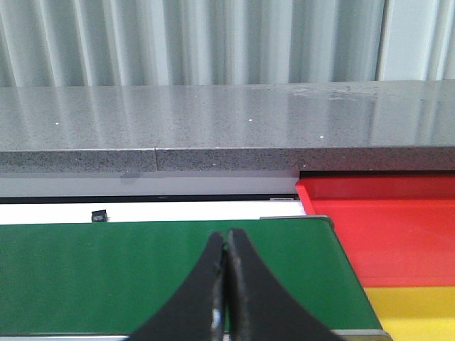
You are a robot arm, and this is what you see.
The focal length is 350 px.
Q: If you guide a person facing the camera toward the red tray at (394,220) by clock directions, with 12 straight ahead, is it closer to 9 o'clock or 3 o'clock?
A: 9 o'clock
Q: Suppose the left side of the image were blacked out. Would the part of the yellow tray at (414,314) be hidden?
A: no
